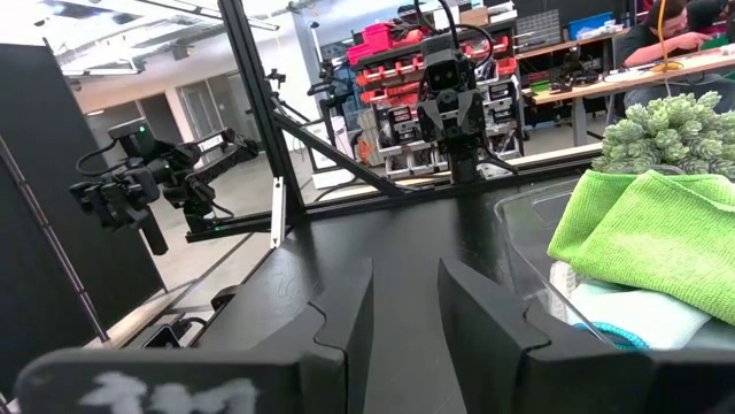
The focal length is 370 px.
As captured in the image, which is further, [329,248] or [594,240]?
[329,248]

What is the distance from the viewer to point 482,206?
0.625 m

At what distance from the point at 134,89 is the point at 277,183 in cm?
470.7

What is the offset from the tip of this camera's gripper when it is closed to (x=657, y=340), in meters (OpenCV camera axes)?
(0.164, 0.062, 0.114)

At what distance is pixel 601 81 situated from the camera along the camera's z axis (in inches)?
80.89

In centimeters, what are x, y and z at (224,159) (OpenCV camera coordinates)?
(-30.8, -10.4, 78.6)

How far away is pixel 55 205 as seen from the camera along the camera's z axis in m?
2.318

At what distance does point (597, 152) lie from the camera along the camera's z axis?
0.680 m

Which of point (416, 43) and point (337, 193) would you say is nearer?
point (337, 193)

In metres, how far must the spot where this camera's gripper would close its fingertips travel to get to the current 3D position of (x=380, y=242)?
0.482

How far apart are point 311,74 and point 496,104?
9.600ft

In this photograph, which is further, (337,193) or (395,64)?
(395,64)

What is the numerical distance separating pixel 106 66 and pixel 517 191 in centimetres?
517.4

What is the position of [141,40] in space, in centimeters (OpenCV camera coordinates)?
(-265.7, -194.7, 429.1)

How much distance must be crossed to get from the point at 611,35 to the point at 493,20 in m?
2.118

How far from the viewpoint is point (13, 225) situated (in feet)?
6.828

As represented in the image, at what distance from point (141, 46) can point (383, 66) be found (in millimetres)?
3577

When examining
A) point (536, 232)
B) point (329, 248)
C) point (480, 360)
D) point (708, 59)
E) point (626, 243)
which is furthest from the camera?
point (708, 59)

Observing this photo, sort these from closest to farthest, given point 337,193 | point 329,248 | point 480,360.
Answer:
point 480,360 < point 329,248 < point 337,193

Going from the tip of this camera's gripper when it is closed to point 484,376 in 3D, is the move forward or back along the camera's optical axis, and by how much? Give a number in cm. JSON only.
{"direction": "back", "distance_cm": 3.5}

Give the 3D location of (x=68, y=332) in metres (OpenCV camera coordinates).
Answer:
(-1.853, 0.764, 2.262)

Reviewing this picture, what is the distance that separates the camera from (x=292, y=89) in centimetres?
459.2

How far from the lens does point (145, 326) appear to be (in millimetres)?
2353

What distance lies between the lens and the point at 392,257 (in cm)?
53.4

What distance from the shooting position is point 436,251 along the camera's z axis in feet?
1.699

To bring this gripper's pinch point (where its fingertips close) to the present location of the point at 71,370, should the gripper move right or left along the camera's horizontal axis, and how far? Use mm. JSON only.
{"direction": "left", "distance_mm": 39}

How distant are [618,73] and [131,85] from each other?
4872mm
